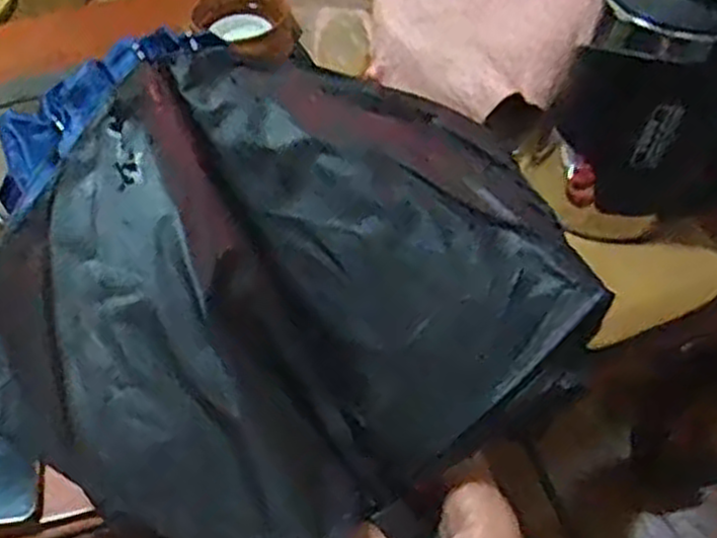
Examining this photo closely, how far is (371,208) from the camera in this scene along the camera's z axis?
31.7 cm

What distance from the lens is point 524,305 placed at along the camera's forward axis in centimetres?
31.0

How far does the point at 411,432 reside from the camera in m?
0.324

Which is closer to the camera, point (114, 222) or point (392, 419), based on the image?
point (114, 222)

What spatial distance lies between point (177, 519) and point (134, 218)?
0.343 feet

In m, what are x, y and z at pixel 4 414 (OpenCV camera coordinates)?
(-0.113, 0.046, 0.239)

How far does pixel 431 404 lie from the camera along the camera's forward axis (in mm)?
321

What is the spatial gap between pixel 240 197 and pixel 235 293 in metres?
0.052

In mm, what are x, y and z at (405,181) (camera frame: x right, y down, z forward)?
(17, -33, 321)

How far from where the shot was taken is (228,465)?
10.29 inches

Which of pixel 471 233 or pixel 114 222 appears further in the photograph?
pixel 471 233

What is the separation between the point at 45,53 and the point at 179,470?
65.9 centimetres

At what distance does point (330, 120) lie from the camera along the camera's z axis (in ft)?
1.063

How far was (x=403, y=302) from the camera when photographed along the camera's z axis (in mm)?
314

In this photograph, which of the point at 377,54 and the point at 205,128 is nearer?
the point at 205,128

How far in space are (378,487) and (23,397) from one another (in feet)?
0.508

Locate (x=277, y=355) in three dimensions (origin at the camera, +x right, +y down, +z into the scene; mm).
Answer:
(-31, 32, 298)

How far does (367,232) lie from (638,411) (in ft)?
2.497

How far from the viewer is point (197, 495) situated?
25.9 centimetres

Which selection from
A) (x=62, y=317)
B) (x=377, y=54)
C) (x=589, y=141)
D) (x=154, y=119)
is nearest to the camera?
(x=62, y=317)

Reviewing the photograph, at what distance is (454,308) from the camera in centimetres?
31.1

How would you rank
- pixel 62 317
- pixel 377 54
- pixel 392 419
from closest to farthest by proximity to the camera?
pixel 62 317 → pixel 392 419 → pixel 377 54

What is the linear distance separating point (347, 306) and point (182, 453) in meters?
0.092
